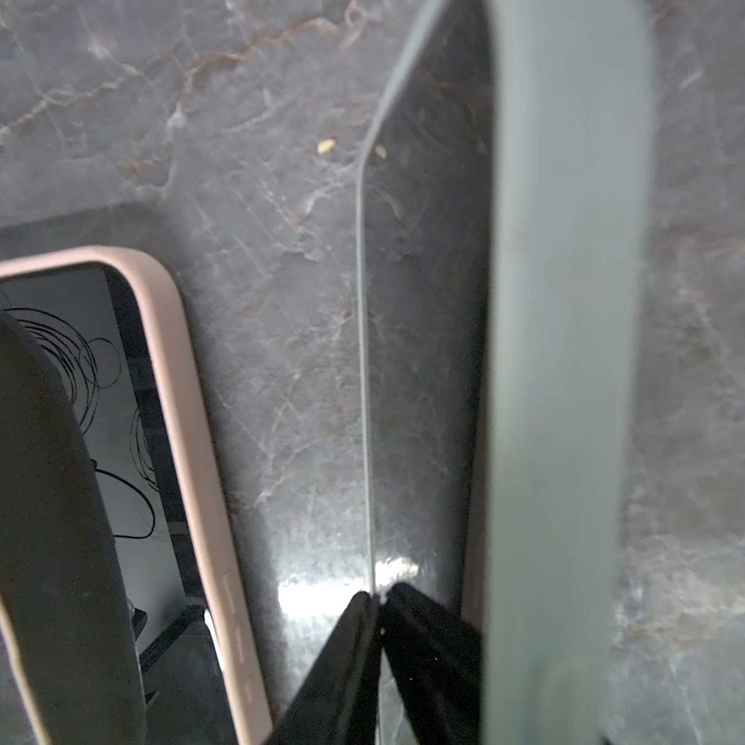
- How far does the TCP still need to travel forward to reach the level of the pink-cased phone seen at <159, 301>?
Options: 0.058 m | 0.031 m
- 0.031 m
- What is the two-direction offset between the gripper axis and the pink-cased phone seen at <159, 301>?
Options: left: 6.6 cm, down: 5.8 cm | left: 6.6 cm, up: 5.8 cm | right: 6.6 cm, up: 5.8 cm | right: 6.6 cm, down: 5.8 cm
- left: 6.6 cm, up: 5.8 cm
